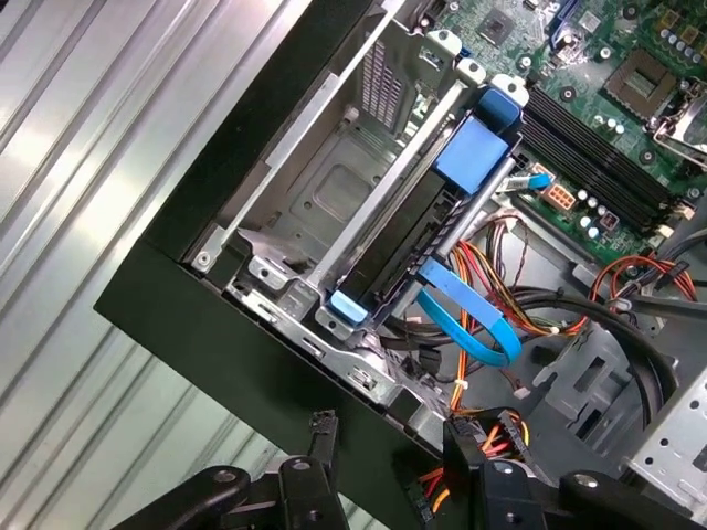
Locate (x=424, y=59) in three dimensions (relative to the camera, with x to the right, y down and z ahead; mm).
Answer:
(33, -96, 198)

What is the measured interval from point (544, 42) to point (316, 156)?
190 mm

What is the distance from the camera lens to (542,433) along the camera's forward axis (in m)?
0.306

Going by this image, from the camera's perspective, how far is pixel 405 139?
33.1 centimetres

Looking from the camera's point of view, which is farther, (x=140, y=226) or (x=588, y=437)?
(x=140, y=226)

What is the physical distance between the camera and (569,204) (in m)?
0.316

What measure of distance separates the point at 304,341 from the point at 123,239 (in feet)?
0.801

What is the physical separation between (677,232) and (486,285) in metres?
0.182

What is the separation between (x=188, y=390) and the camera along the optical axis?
35.4 cm

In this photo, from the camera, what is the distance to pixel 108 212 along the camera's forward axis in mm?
348

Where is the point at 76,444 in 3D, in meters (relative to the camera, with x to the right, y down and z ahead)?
(-0.227, 0.143, 0.355)

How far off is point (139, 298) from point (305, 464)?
0.344 feet

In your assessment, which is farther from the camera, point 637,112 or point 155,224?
point 637,112

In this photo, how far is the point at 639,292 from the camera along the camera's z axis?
0.333 metres

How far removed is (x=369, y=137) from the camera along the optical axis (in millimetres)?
341

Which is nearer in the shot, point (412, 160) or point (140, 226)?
point (412, 160)

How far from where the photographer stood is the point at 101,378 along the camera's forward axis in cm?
35.4
